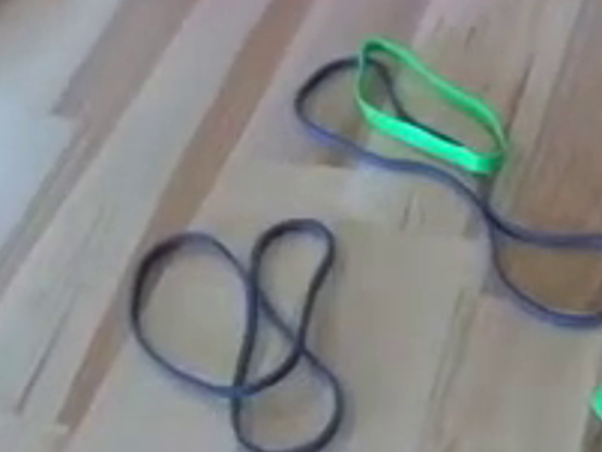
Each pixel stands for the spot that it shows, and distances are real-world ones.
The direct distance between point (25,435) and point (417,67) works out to 18.1 cm.
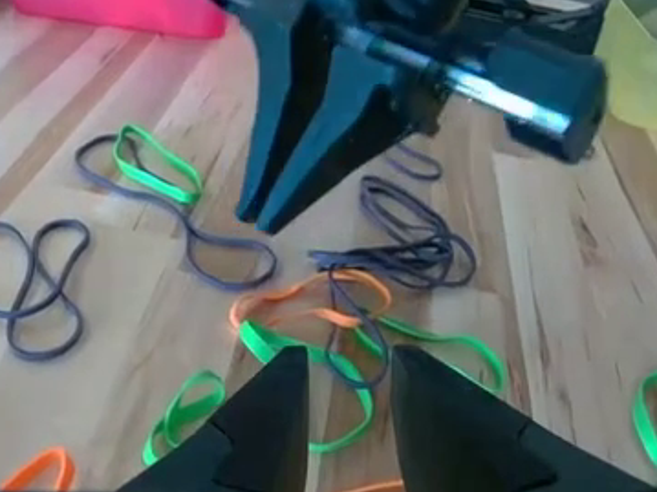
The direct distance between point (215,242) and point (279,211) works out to 8.5 cm.
